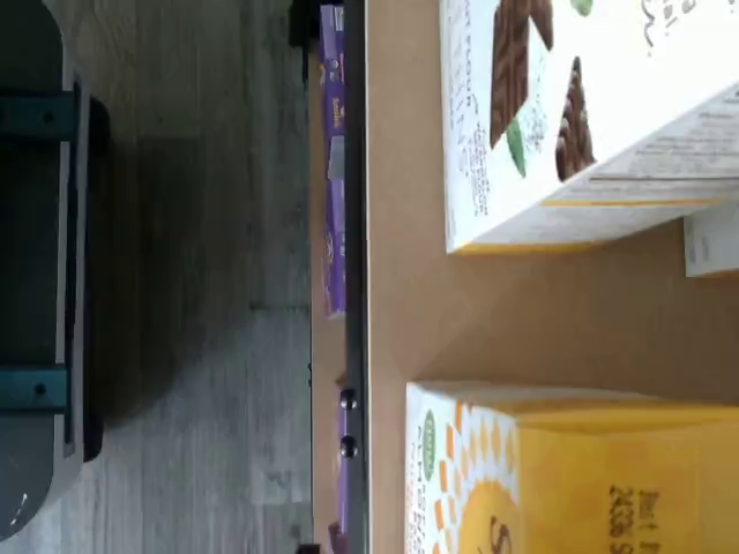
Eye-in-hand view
Which one's further back, point [112, 500] or point [574, 216]?
point [112, 500]

camera distance: point [310, 488] less than point [452, 141]? Answer yes or no.
No.

camera to point [355, 334] distance pls
I need it in millimeters.
303

Estimate depth: point [565, 451]. I need it in millimeters.
121

Say the depth of point [268, 407]. I need it in millimeters.
968

Calculate the distance from point [574, 216] to point [355, 334]. I need it in millimeters.
139

